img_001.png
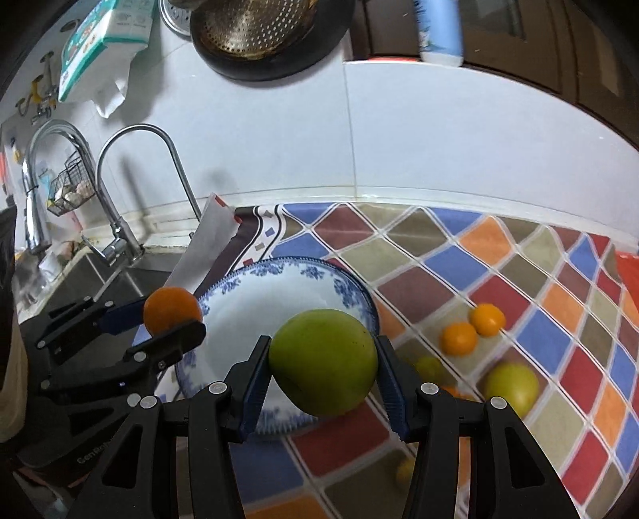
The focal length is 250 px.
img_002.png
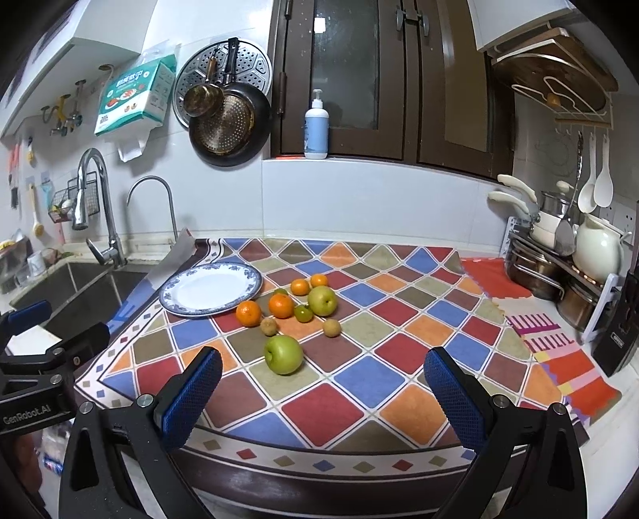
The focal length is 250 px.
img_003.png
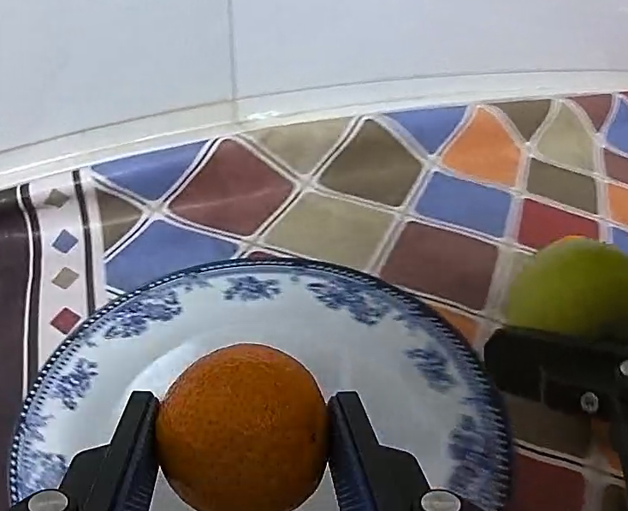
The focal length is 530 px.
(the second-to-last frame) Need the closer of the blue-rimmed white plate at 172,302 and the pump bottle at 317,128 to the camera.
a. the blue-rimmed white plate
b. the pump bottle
a
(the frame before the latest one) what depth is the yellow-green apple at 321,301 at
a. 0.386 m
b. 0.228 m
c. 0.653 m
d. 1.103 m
a
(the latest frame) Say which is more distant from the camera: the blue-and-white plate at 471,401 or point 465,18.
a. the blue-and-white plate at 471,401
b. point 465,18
b
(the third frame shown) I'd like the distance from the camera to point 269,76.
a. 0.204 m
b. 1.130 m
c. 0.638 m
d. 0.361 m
d
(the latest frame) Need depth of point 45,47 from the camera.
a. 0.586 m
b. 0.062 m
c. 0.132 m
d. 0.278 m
d
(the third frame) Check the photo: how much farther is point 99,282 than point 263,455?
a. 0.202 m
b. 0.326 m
a
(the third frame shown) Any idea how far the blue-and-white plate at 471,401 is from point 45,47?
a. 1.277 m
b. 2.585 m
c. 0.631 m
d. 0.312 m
d
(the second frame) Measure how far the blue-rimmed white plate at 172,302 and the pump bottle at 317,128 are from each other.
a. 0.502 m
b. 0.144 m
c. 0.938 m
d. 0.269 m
a
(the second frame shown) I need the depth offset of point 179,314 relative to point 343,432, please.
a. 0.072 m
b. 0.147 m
b
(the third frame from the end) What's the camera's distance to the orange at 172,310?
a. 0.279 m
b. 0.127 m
b
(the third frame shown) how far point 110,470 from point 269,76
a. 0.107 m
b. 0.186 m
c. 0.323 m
c
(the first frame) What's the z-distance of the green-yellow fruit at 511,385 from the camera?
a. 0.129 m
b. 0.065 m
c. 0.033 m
a
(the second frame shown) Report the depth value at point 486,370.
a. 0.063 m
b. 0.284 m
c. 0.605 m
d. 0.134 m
b
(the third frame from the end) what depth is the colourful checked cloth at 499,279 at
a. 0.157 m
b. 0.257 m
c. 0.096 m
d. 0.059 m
b
